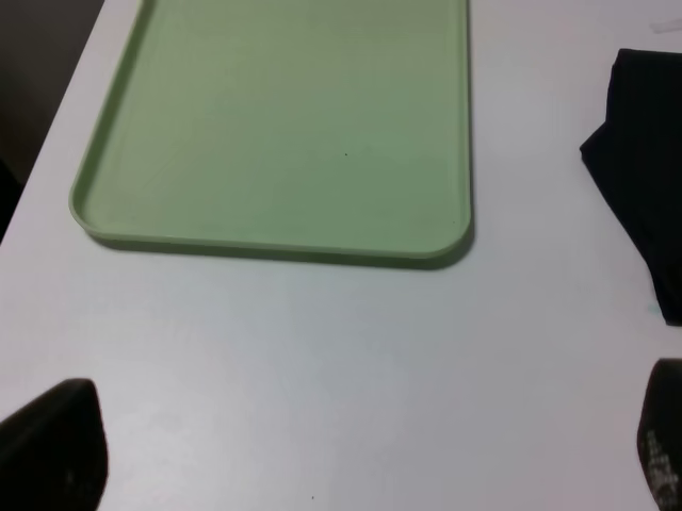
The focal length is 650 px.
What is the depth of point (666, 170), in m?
0.43
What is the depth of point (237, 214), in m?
0.44
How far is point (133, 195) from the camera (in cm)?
45.1
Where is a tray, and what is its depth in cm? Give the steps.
Position in the image: (289, 128)
Opposite edges: (94, 134), (470, 134)
Apparent span = 470 - 94 = 376 px
Physical span ≈ 27.2 cm
Distance = focal length · physical span / apparent span = 650 · 27.2 / 376 = 47.0 cm
